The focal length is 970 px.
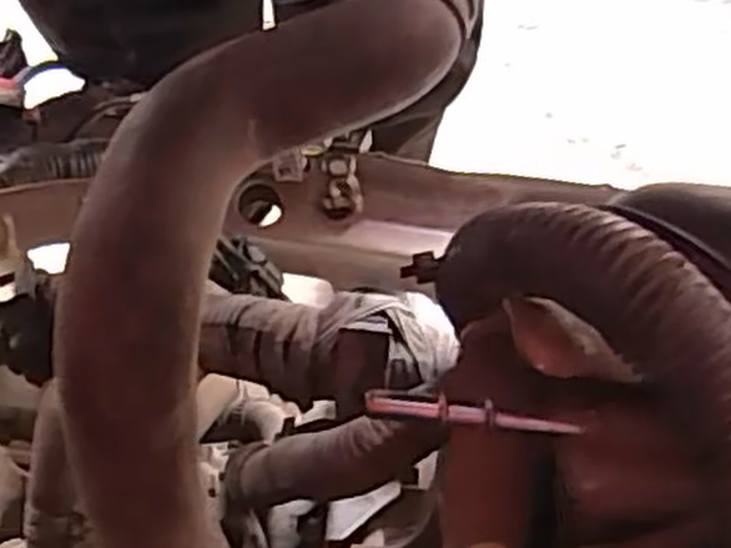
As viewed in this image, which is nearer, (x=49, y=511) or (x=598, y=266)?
(x=598, y=266)

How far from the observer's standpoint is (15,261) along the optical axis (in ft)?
1.500

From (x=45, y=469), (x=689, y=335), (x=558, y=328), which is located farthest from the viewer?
(x=45, y=469)

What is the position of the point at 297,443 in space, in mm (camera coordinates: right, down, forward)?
(-24, 60, 340)

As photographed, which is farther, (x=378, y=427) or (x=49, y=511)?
(x=49, y=511)

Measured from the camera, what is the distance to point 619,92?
145.9 centimetres

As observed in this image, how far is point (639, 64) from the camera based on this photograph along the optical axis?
1479mm

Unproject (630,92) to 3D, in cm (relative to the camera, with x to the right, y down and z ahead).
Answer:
(38.6, -26.4, 145.8)

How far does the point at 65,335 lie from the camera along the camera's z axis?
0.285m

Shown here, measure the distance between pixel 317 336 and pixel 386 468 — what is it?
3.04 inches

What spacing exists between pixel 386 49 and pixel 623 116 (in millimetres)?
1196

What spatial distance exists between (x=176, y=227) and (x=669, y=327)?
0.145 m

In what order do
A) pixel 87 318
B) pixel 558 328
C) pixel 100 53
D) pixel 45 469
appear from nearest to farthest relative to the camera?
1. pixel 558 328
2. pixel 87 318
3. pixel 45 469
4. pixel 100 53

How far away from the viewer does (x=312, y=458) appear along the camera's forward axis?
13.06 inches

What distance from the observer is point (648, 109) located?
144.9cm

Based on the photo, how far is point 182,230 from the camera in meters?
0.286

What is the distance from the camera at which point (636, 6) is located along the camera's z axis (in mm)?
1512

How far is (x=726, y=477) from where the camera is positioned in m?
0.203

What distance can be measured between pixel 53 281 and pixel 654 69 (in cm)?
121.0

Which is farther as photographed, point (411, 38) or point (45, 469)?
point (45, 469)

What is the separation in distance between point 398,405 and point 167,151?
10.6cm

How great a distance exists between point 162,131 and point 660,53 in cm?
132.3

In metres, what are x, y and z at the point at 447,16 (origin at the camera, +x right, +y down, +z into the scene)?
(0.027, -0.087, 0.333)
